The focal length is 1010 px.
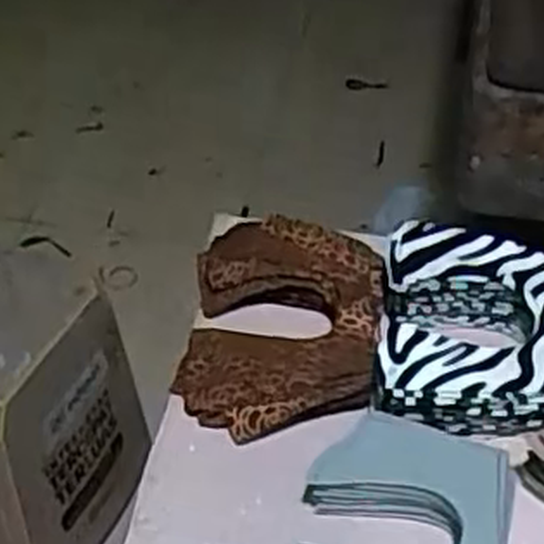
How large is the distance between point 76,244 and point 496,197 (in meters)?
1.088

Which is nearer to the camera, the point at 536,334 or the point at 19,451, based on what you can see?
the point at 536,334

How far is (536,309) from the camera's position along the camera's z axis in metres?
0.696

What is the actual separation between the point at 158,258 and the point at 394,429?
121.8 cm

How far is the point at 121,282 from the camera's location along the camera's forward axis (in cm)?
180.4

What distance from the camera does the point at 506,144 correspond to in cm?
91.8

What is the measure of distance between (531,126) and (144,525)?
518mm

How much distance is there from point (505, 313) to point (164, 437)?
0.848 feet

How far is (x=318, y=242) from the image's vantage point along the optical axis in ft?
2.485

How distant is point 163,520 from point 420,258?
256 mm

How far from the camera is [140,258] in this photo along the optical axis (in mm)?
1818

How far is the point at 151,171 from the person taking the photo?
2126mm

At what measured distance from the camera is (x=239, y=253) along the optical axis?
0.762 meters

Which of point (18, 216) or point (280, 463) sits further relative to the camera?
point (18, 216)

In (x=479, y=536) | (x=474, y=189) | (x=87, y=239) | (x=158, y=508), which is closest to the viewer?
(x=479, y=536)

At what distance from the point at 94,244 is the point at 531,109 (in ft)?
3.464

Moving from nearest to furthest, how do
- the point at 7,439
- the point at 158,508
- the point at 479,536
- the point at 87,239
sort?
the point at 479,536 → the point at 158,508 → the point at 7,439 → the point at 87,239

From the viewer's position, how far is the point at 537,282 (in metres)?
0.705

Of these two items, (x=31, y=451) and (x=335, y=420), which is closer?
(x=335, y=420)

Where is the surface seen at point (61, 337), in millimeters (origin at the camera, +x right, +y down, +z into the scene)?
(-242, 75, 1161)

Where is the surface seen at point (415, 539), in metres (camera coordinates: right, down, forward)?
(0.089, 0.166, 0.621)

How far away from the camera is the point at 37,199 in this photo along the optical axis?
1.943 m

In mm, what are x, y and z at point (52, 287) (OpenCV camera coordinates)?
(-265, 19, 1224)
